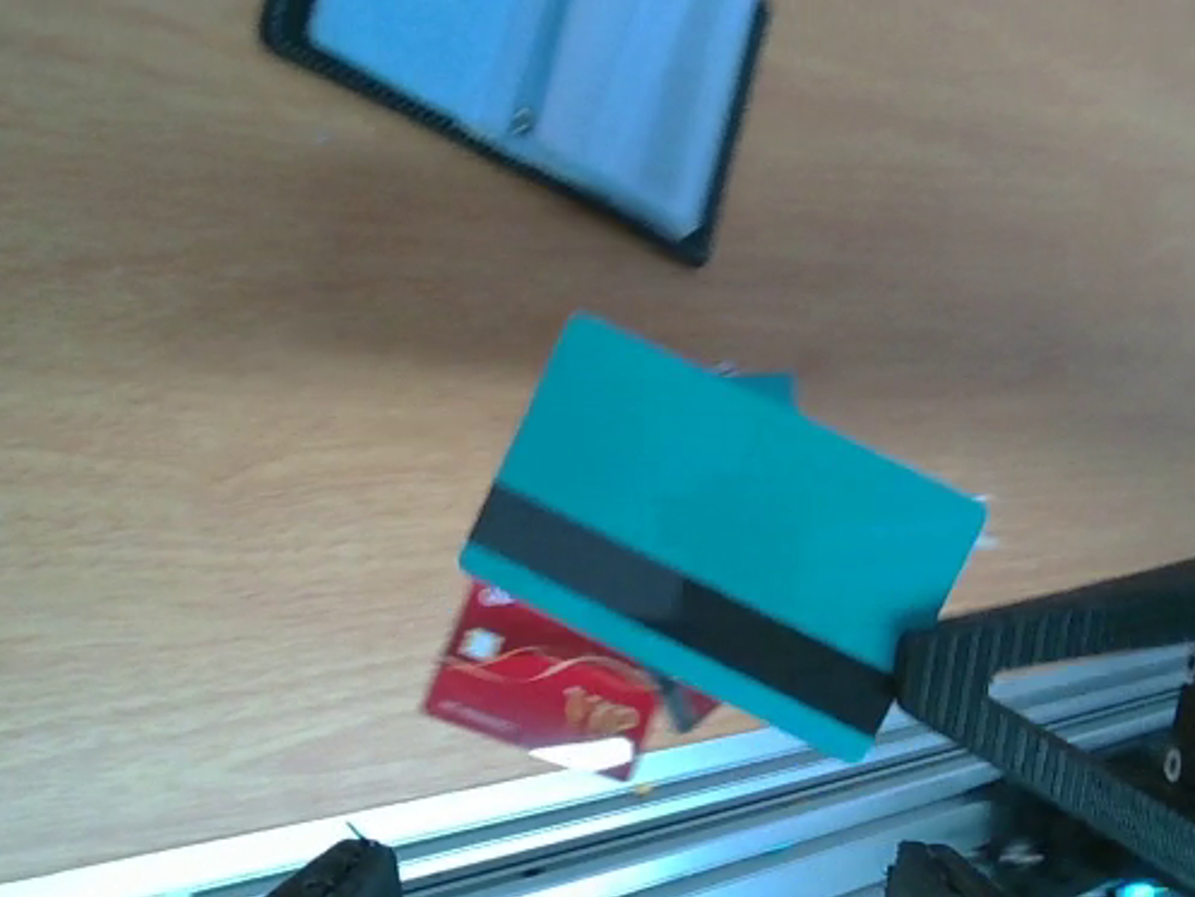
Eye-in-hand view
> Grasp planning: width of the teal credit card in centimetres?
5.2
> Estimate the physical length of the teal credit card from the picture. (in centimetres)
7.8
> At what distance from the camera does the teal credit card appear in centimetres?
16.8
